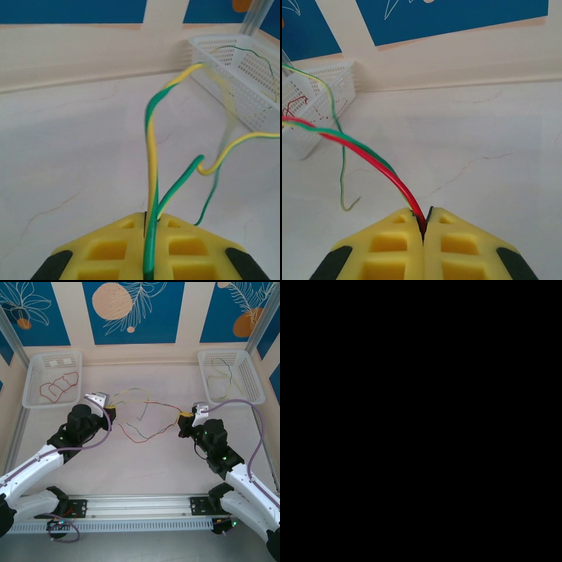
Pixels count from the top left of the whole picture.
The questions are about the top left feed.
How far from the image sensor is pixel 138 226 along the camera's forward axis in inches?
3.10

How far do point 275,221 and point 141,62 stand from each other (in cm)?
48.6

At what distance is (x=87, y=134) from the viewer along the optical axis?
43.9 centimetres

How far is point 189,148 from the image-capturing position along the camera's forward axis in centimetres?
46.3

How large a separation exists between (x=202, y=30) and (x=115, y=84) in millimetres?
316

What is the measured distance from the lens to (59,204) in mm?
334

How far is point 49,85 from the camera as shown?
1.758 feet

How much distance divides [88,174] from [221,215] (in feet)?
0.741

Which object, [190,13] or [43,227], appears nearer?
[43,227]

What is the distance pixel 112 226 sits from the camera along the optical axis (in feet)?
0.259

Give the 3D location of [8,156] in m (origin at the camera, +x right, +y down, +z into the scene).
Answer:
(-0.213, 0.026, 0.375)

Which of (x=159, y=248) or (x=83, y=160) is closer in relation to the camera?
(x=159, y=248)

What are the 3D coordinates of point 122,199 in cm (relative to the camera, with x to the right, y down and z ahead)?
(-2.7, 9.3, 35.7)

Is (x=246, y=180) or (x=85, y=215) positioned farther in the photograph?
(x=246, y=180)

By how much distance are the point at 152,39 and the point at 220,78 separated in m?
0.204

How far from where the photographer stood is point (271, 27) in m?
0.685

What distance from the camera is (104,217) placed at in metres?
0.332
